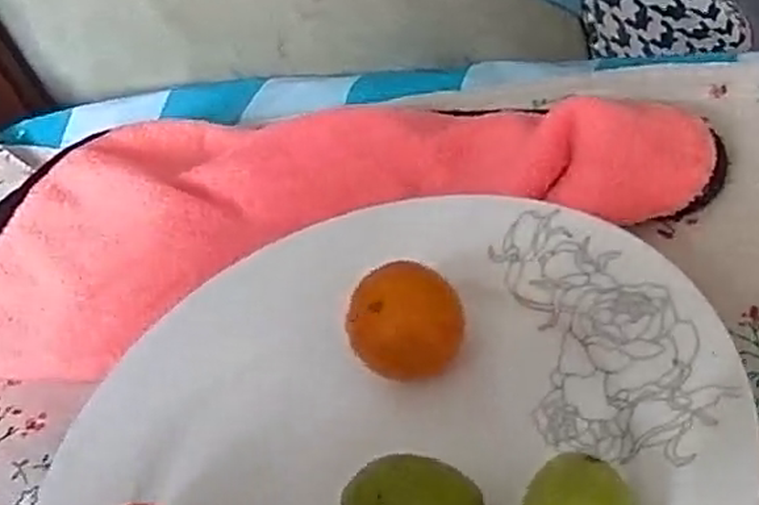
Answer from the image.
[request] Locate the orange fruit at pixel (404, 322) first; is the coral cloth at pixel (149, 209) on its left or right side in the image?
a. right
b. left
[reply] b.
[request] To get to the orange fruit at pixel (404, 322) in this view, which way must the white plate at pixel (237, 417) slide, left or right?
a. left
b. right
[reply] b.
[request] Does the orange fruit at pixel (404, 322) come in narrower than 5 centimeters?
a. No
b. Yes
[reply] b.
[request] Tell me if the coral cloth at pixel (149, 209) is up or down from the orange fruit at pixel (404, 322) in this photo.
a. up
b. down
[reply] a.
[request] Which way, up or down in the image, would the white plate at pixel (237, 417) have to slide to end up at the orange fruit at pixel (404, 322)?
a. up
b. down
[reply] a.
